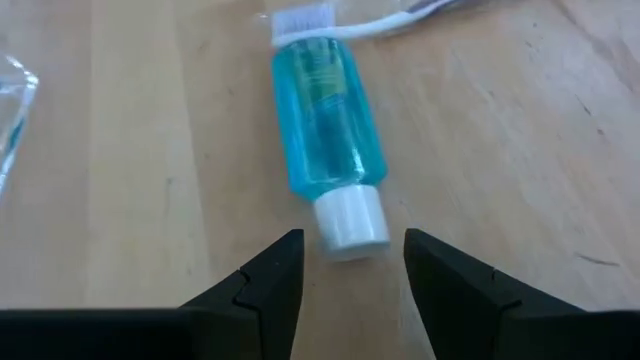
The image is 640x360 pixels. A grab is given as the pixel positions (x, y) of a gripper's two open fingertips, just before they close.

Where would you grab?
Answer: [[258, 160], [400, 133]]

